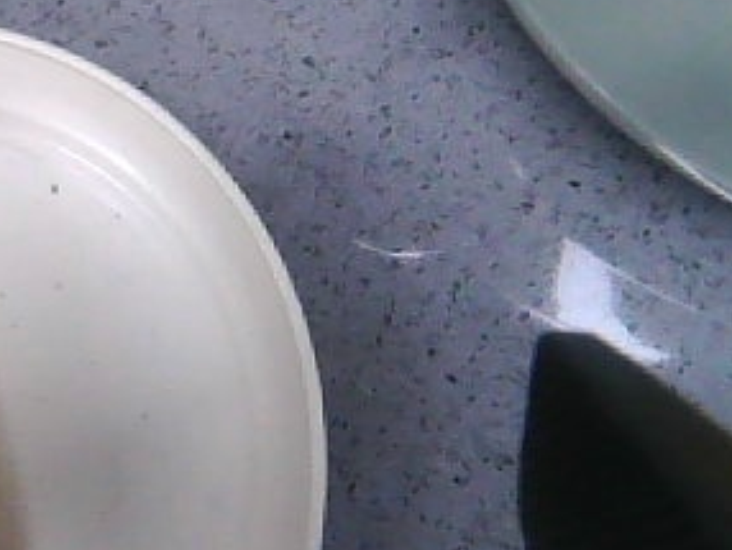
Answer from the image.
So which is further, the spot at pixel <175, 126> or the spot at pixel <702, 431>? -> The spot at pixel <175, 126>.
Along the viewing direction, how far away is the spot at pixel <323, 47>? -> Approximately 319 mm.
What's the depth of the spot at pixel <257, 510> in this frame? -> Approximately 274 mm.
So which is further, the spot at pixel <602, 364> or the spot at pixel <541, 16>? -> The spot at pixel <541, 16>.
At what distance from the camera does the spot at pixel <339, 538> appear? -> Approximately 290 mm.
